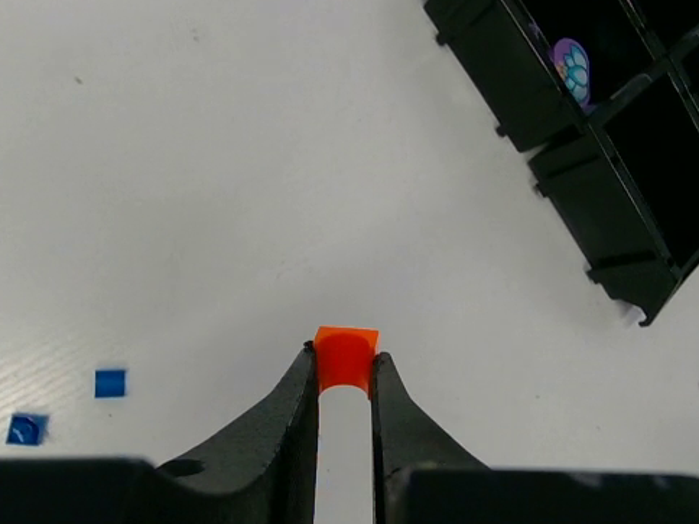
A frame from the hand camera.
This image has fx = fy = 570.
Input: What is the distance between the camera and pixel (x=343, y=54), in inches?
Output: 17.1 in.
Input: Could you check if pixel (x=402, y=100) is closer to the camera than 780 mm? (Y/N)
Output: Y.
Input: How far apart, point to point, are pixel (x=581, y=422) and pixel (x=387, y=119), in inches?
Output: 11.5 in.
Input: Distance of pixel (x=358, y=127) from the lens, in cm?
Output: 42.6 cm.
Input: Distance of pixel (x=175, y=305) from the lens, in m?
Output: 0.352 m.
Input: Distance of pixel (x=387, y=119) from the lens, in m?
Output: 0.438 m.
